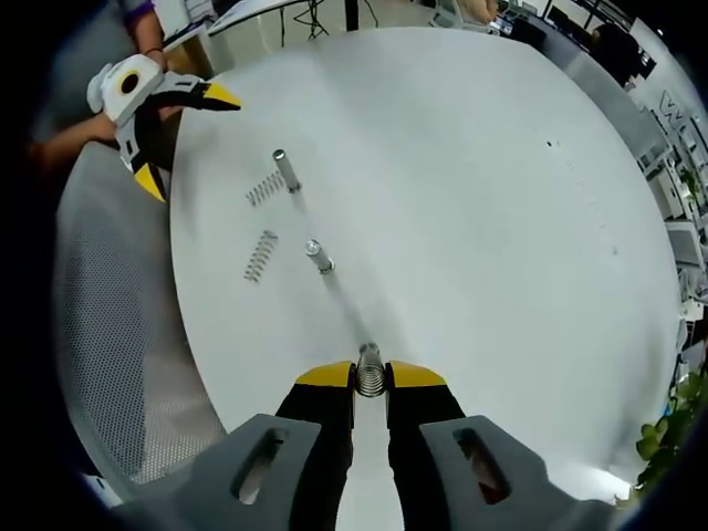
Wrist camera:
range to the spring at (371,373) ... 0.111 metres.
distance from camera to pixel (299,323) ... 0.203 metres.
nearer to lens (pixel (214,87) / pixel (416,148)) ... Pixel (214,87).
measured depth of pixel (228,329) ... 0.201 metres.
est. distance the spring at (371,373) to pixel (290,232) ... 0.163 metres.
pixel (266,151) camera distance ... 0.257 metres.
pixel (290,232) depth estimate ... 0.226 metres.
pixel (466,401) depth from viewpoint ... 0.180 metres.
